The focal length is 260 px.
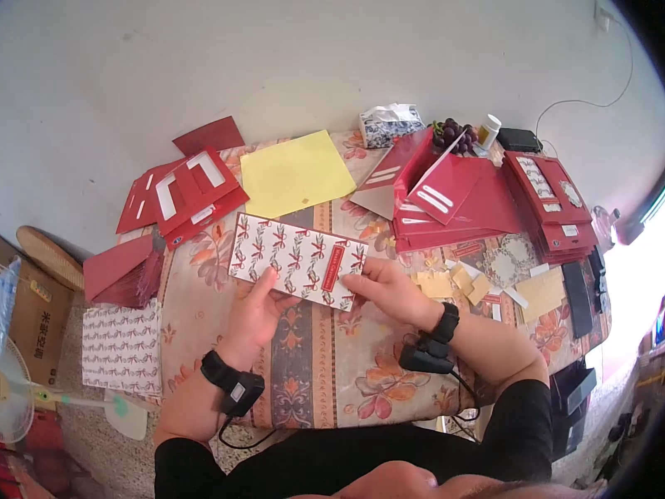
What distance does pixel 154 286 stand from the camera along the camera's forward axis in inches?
15.26

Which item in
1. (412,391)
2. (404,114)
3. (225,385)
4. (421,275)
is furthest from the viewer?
(404,114)

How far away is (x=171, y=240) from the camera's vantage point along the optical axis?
1.414 ft

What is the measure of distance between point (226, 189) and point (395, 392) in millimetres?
477

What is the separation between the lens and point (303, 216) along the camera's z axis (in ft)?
1.487

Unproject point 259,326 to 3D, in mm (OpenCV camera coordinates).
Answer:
(-93, 101, 313)

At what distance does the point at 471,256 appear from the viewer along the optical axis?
39.3 centimetres

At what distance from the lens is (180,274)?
412 mm

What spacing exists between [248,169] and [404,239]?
361 mm

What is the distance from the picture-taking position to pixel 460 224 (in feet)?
1.348

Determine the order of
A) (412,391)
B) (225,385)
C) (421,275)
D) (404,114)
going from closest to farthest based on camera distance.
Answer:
(225,385), (412,391), (421,275), (404,114)

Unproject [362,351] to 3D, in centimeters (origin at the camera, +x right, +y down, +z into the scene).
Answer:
(4.6, 14.5, 34.6)

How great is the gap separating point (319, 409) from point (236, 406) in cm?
11.7

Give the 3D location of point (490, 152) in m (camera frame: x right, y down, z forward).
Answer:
(0.396, -0.230, 0.507)

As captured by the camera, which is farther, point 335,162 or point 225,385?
point 335,162

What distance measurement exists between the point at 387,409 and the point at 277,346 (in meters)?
0.188

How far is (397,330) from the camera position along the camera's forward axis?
356mm

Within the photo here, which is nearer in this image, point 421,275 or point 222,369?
point 222,369

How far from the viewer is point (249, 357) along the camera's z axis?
30.0cm

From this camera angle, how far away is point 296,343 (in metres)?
0.357

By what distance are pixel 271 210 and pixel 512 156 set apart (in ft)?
1.707

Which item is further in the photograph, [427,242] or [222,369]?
[427,242]

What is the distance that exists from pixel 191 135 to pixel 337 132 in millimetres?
362
